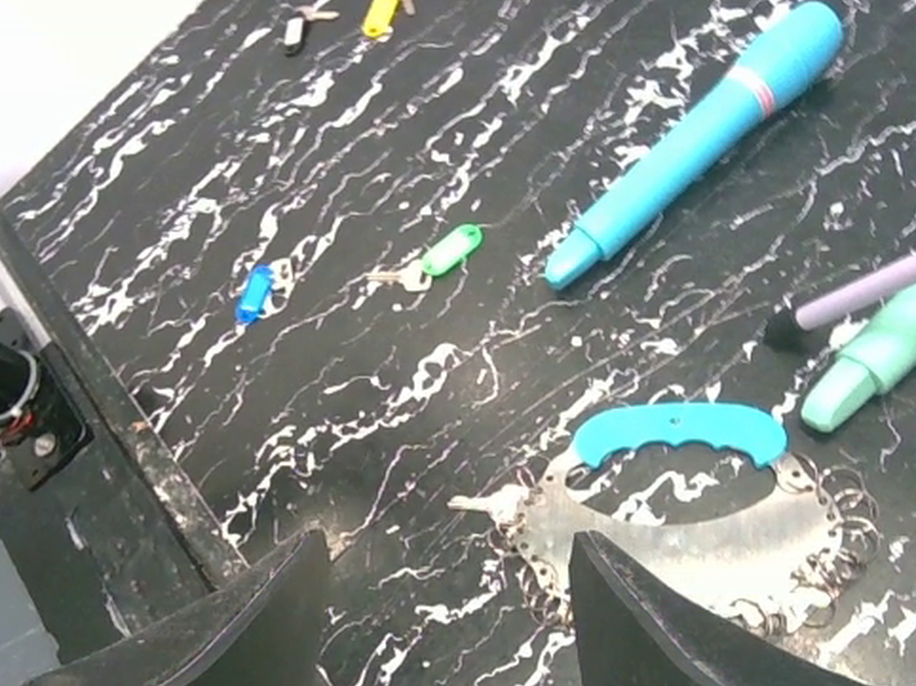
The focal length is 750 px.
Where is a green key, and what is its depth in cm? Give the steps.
Location: (451, 251)
Edges: (426, 270), (480, 228)
Apparent size = √((480 − 426)² + (270 − 228)²) = 68 px
True size ≈ 4.9 cm
Distance = focal length × true size / apparent size = 750 × 4.9 / 68 = 54.0 cm
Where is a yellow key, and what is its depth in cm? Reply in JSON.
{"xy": [375, 25], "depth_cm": 65.1}
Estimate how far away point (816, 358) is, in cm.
41.8
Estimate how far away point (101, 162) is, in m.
0.727
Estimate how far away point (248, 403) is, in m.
0.550
